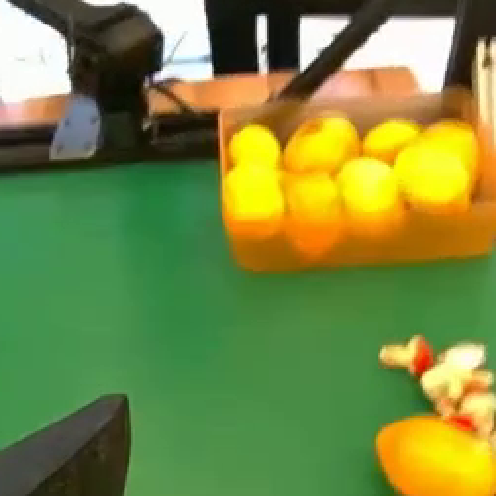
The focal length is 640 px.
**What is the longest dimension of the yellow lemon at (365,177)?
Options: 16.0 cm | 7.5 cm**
7.5 cm

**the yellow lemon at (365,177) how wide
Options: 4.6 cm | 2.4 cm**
4.6 cm

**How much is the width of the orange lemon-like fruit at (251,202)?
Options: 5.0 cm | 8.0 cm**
5.0 cm

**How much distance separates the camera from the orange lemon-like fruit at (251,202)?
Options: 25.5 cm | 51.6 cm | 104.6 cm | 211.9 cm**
51.6 cm

